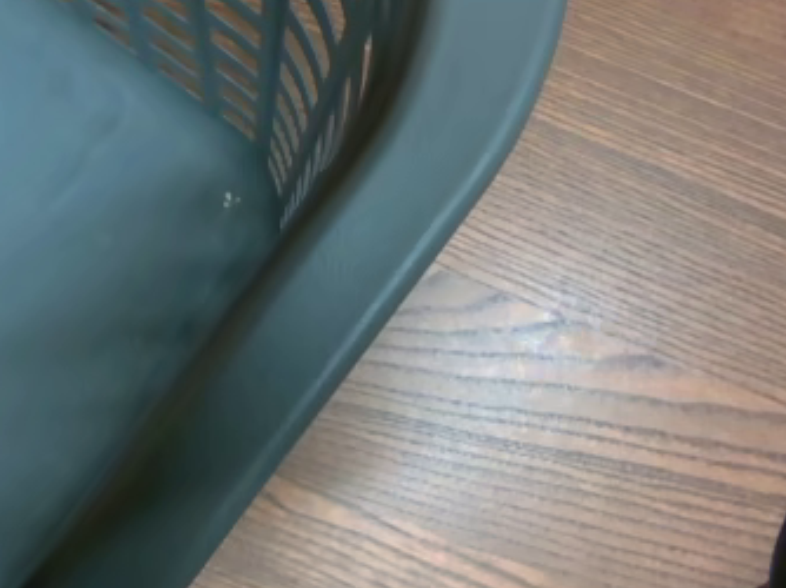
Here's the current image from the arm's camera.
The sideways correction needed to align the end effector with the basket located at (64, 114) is six inches to the left.
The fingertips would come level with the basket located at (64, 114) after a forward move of eleven inches.
